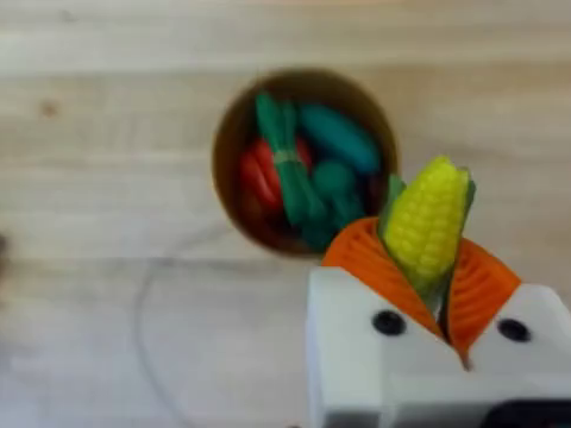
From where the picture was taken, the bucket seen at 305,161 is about 325 millimetres away.
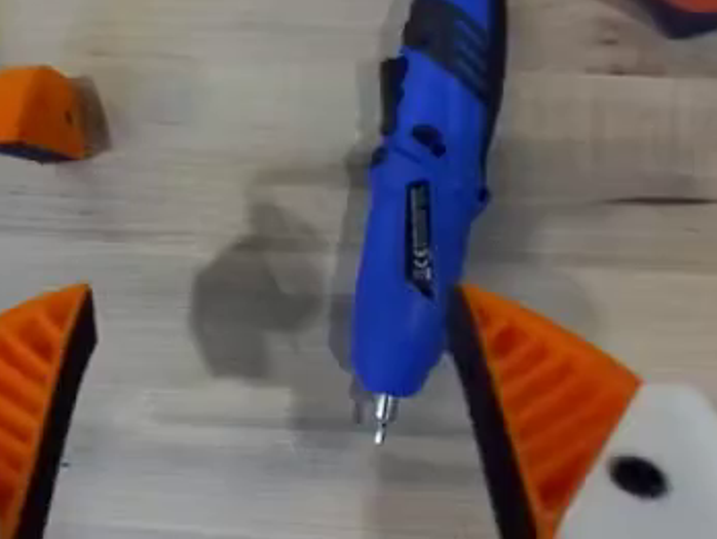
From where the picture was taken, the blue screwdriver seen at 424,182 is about 329 millimetres away.
